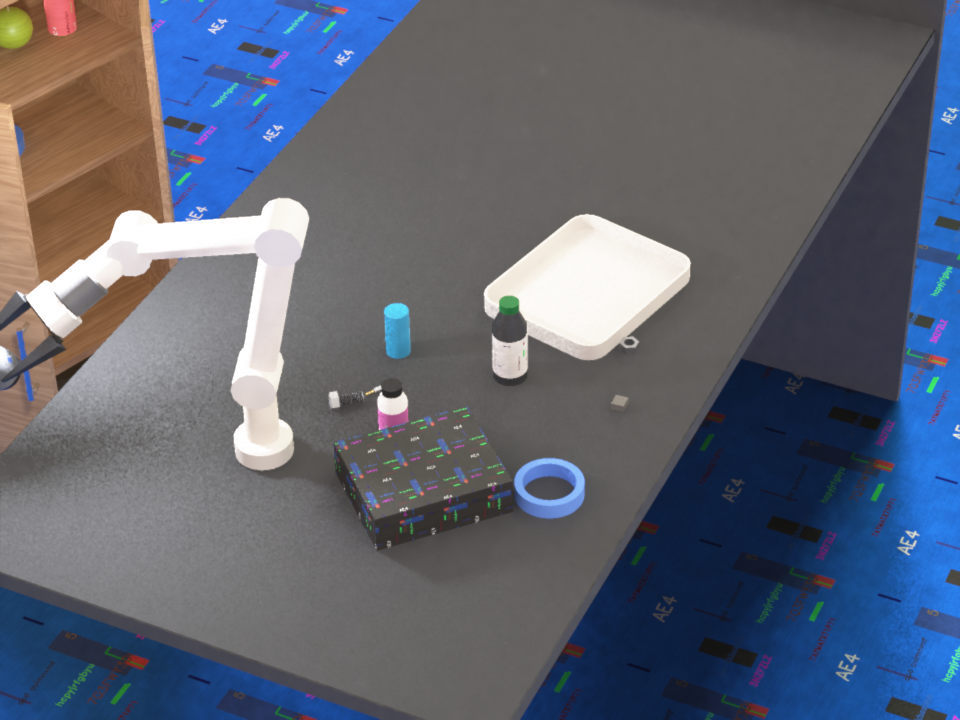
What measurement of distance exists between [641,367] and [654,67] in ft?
2.68

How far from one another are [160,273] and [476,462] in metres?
1.59

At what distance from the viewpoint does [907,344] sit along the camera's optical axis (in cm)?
509.3

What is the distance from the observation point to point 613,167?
4.10 metres

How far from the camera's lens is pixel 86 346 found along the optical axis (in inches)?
188.37

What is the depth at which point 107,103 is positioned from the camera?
15.428ft

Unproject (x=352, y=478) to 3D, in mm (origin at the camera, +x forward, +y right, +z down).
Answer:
(3436, -176, 164)

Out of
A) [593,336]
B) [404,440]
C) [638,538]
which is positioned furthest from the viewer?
[638,538]

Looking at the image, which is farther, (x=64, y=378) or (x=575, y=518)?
(x=64, y=378)

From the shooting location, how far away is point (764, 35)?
4.40 meters

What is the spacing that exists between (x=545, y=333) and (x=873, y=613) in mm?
1104

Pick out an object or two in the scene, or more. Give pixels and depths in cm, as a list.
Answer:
- tray (590, 285): 385.0 cm
- box (423, 477): 343.2 cm

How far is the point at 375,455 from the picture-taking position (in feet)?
11.38

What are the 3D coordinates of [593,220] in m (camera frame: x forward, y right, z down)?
(3.951, 0.181, -0.222)

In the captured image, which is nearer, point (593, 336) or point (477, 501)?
point (477, 501)

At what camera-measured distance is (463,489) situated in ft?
11.19

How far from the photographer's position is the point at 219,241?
3355 millimetres

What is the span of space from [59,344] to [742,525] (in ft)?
5.42
